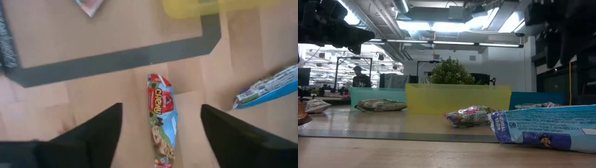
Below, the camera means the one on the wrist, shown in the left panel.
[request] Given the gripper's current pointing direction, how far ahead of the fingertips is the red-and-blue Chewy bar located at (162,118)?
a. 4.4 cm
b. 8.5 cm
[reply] b
